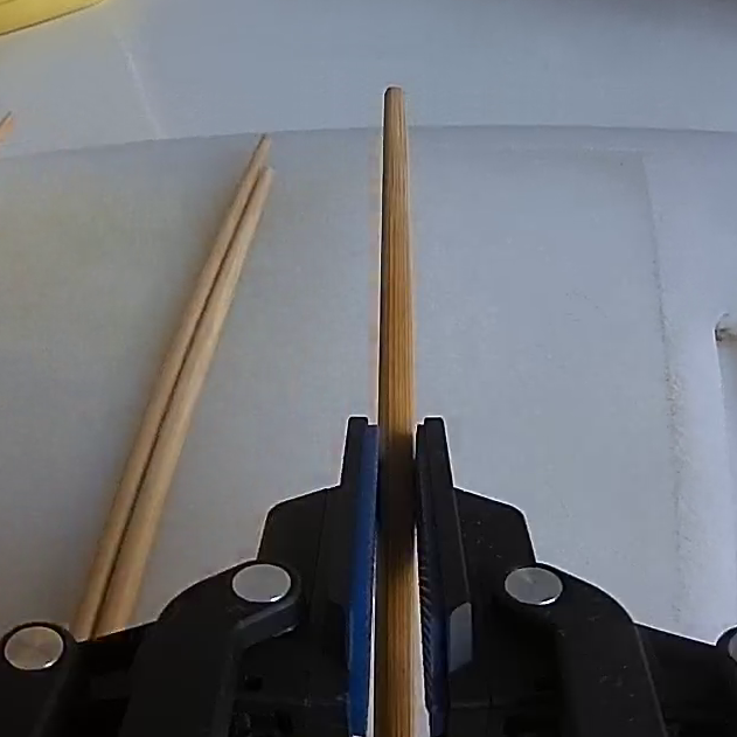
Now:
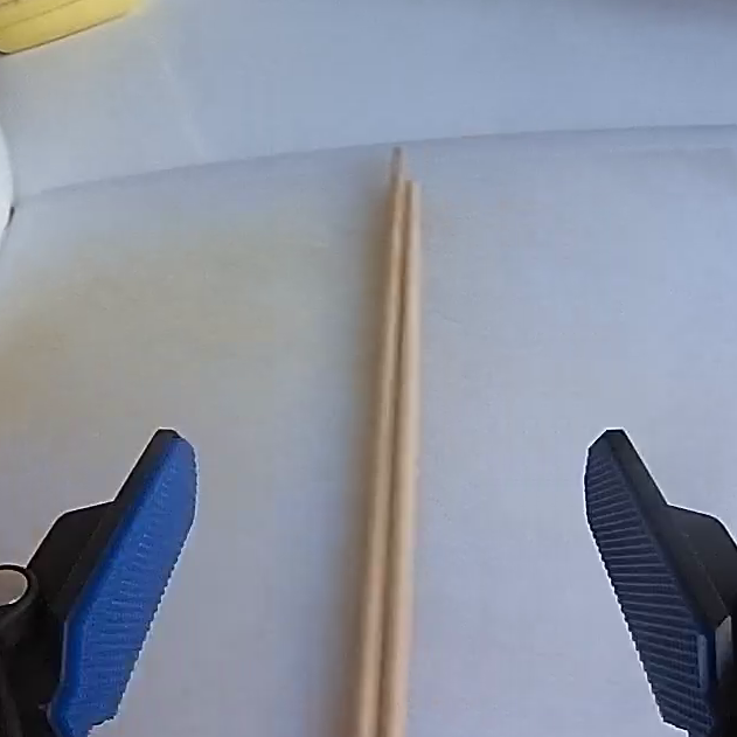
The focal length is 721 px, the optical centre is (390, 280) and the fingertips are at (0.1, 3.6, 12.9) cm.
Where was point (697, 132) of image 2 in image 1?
[612, 134]
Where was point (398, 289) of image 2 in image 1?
[214, 275]
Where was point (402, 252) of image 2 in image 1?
[231, 239]
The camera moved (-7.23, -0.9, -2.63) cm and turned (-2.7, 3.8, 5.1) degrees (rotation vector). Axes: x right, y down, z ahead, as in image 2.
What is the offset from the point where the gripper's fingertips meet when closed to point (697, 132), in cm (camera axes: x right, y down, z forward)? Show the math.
In image 1: (612, 134)
Lens distortion: too large to triangulate
Depth by eye ≈ 28.0 cm
Right of the camera ≈ 13.0 cm
Down from the camera ≈ -6.3 cm
Offset = (right, down, depth) − fingertips = (13.0, -6.3, 28.0) − (0.1, 3.6, 12.9) = (12.9, -9.9, 15.1) cm
Is that point where the fingertips would close? no
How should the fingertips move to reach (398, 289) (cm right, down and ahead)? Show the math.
In image 1: (214, 275)
Lens distortion: small
Without the rotation = (214, 275) rotated by (2.7, -3.8, -5.1) degrees = (161, 259)
Disparity in x = 161 − 398 = -237 px
Pixels from centre = 161 − 390 = -229 px
Depth = (focal length × move right − pixels from centre × move ahead) / disparity = (721 × (-7.23) − (-229) × (-2.63)) / (-237) = (-5212.83 − 602.27) / (-237) = -5815.1 / (-237) = 24.5 cm
Right of the camera = (x − centre x) × depth / focal length = (398 − 390) × 24.5 / 721 = 0.3 cm
Down from the camera = (y − centre y) × depth / focal length = (289 − 280) × 24.5 / 721 = 0.3 cm
Offset = (right, down, depth) − fingertips = (0.3, 0.3, 24.5) − (0.1, 3.6, 12.9) = (0.2, -3.3, 11.6) cm
Is that point where the fingertips would close? no
